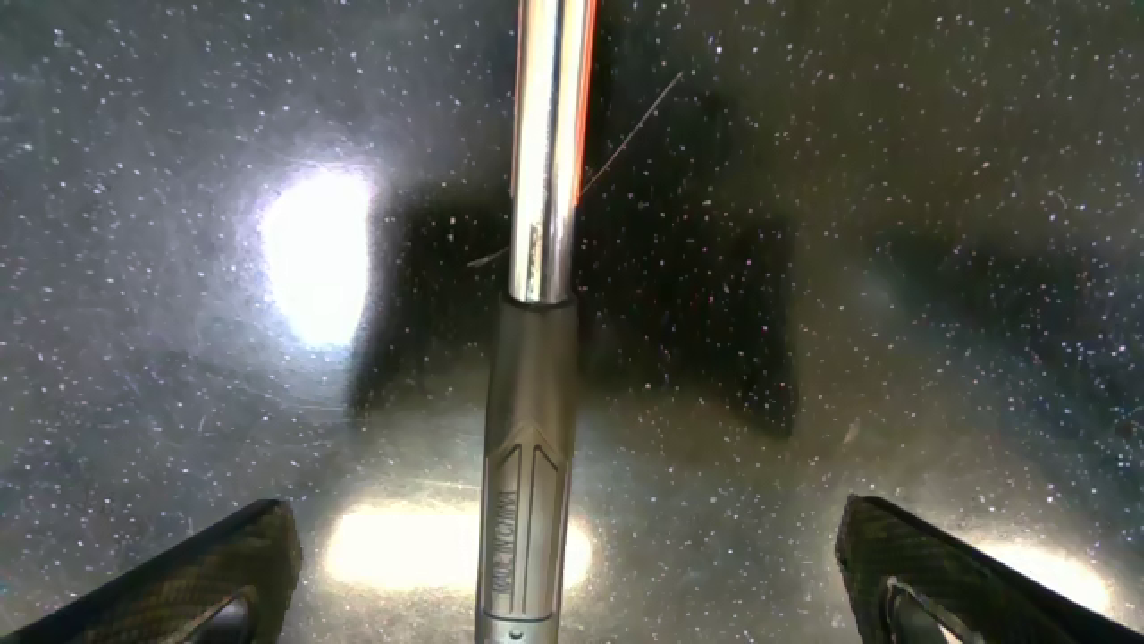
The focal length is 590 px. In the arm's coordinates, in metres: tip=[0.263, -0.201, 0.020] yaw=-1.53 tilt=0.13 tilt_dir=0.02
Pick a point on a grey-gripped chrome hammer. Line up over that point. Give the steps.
Grey-gripped chrome hammer: at (531, 449)
Where the gripper would land: (570, 490)
Error right in the picture ≈ -0.007 m
Error up in the picture ≈ 0.009 m
Picture right, in the arm's axes = (cos(yaw), sin(yaw)) = (cos(-1.53), sin(-1.53)) = (0.041, -0.999)
Picture up, in the arm's axes = (-sin(yaw), cos(yaw)) = (0.999, 0.041)
Move = error right × picture right + error up × picture up = -0.007 × (0.041, -0.999) + 0.009 × (0.999, 0.041) = (0.009, 0.007) m
Goal = tip + move = (0.263, -0.201) + (0.009, 0.007) = (0.272, -0.194) m
Length of the move = √(0.009² + 0.007²) = 0.011 m
Lined up before moving (within 0.02 m)? 0.011 < 0.02, so yes
